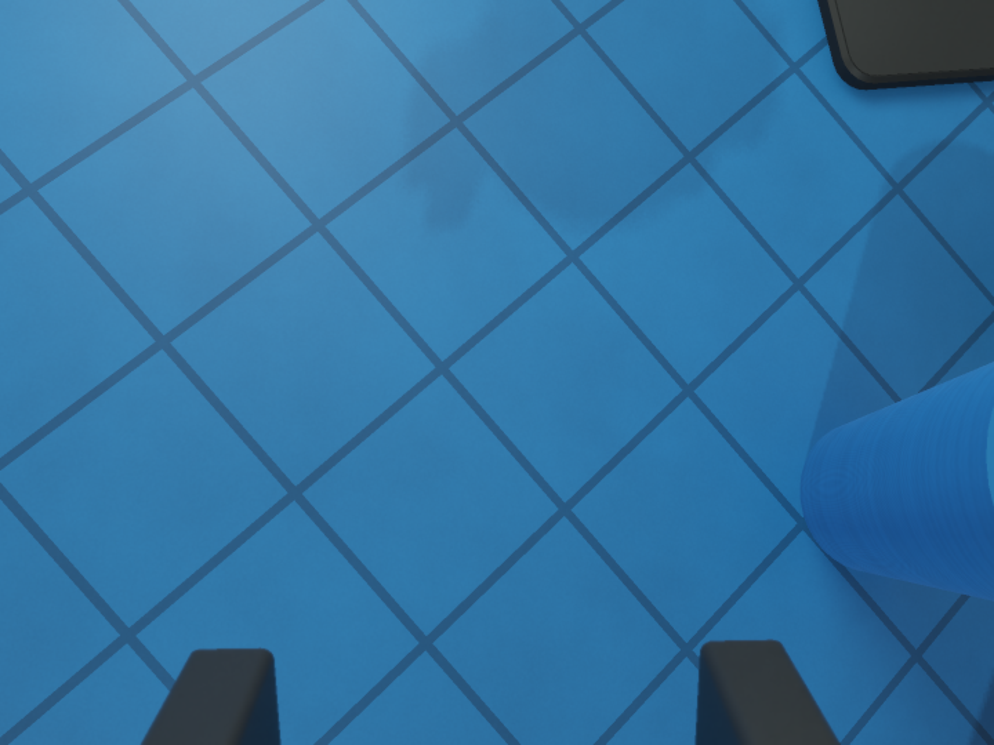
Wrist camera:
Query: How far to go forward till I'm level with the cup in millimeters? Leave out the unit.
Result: 105
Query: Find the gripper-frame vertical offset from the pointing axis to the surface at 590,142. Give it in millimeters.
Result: 70 up
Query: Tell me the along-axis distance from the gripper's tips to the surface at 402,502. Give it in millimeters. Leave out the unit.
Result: 135
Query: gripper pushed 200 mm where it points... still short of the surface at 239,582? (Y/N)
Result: N
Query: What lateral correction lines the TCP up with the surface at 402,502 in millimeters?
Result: 23 to the left
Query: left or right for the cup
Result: right
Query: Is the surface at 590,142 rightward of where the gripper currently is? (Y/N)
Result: Y
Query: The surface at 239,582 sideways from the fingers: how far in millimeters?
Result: 66 to the left
